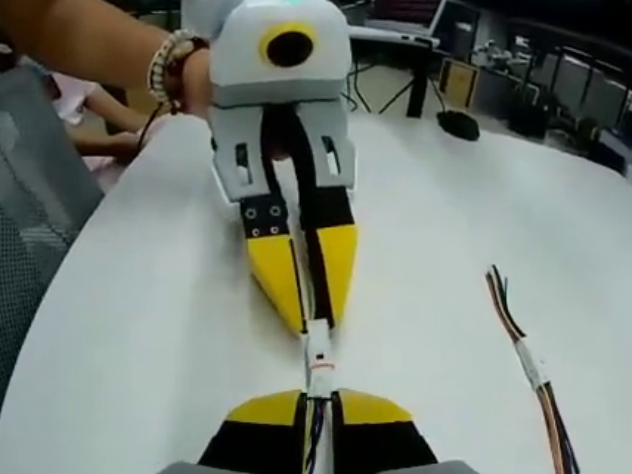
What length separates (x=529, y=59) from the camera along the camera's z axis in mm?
3452

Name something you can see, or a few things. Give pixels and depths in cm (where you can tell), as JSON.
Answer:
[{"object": "small white JST connector", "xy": [318, 358], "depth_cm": 13.5}, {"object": "spare cable", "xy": [532, 372]}]

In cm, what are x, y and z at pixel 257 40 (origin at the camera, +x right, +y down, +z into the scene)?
(-2.7, -9.3, 12.4)

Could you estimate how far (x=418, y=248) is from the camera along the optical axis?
23.0 centimetres

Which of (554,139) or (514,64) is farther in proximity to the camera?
(514,64)

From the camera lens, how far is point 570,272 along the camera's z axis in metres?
0.221

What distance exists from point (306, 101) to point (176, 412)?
0.597ft

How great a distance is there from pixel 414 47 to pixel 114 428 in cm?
58.2

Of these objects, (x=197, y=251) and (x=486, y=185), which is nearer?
(x=197, y=251)

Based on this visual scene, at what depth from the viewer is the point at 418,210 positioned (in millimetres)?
273

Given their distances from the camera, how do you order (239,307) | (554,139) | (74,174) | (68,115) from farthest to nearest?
1. (554,139)
2. (68,115)
3. (74,174)
4. (239,307)

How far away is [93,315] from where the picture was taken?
157 millimetres

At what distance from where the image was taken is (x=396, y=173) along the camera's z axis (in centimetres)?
32.8

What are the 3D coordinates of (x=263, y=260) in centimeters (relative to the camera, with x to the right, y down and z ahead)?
(-2.4, 1.1, 14.3)

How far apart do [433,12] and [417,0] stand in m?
0.082

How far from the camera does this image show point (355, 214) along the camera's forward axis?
258 mm

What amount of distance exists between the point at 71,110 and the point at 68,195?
2.165 feet

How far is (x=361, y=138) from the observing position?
0.408 m
